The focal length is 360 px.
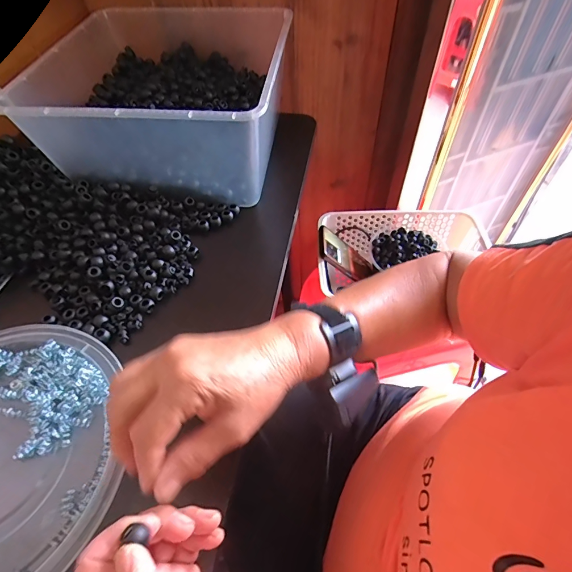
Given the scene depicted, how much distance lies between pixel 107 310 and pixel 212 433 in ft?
0.720

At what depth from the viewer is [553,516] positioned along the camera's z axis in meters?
0.164

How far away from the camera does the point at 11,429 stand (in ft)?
1.065

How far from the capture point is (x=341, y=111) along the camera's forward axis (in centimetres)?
71.5

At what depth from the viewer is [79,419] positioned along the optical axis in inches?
12.78

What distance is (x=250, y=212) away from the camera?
487 mm

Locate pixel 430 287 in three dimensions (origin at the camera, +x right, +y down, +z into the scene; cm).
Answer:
(13.3, 0.2, 32.6)

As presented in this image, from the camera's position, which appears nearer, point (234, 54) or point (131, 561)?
point (131, 561)

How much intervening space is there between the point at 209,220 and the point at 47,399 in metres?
0.254

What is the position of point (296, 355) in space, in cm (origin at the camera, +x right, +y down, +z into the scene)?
(0.8, 5.1, 26.5)

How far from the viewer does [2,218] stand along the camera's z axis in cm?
43.4

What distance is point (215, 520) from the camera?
0.239 m

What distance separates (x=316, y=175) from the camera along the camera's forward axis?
82.1 centimetres

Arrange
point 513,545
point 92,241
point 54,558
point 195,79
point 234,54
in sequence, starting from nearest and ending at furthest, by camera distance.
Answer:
point 513,545 < point 54,558 < point 92,241 < point 195,79 < point 234,54

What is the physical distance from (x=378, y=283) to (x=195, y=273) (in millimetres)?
211

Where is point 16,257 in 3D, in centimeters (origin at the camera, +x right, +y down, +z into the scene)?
(-31.4, -3.3, 43.1)

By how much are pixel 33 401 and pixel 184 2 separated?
23.02 inches

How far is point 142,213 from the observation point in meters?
0.446

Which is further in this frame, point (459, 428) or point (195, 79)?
point (195, 79)

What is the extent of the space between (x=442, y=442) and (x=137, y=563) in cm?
19.0

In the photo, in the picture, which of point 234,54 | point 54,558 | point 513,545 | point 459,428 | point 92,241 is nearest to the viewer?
point 513,545

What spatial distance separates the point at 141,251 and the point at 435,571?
0.396 m
